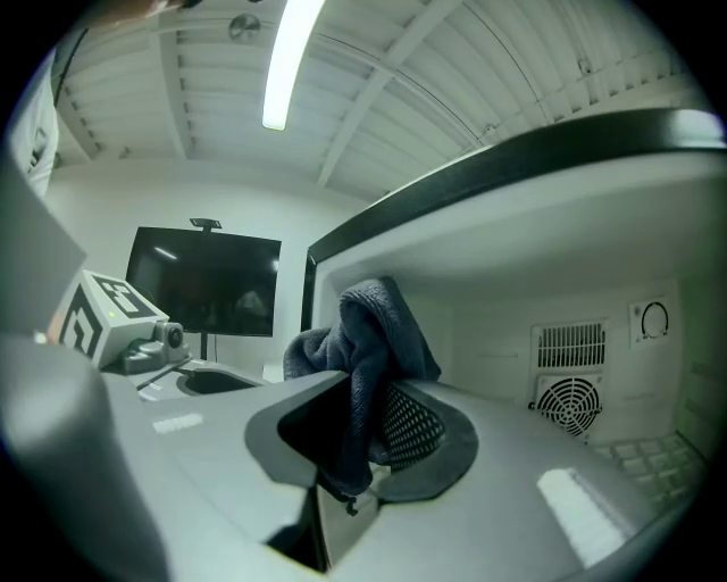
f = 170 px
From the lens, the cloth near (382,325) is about 0.1 m away.
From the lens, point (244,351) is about 1.2 m away.
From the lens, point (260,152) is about 1.5 m away.
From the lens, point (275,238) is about 1.5 m away.
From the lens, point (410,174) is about 2.0 m away.
